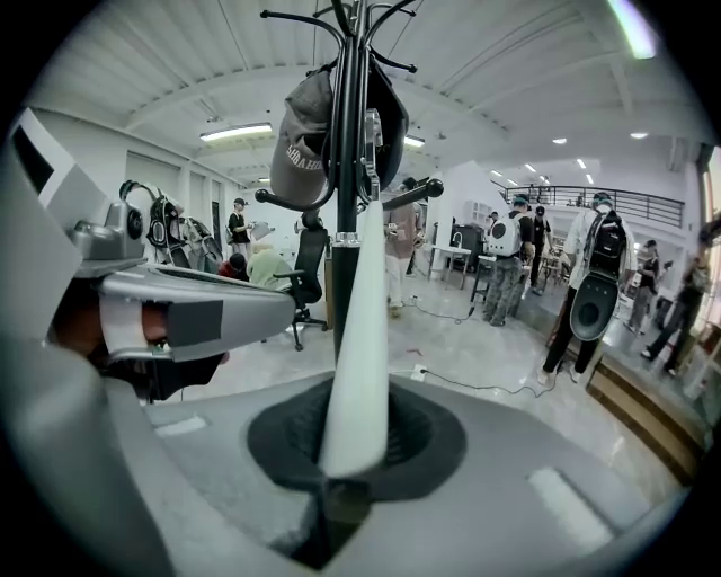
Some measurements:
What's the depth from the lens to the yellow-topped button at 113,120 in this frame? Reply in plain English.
This image doesn't seem to have a yellow-topped button in it.
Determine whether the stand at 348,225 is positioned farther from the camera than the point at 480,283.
No
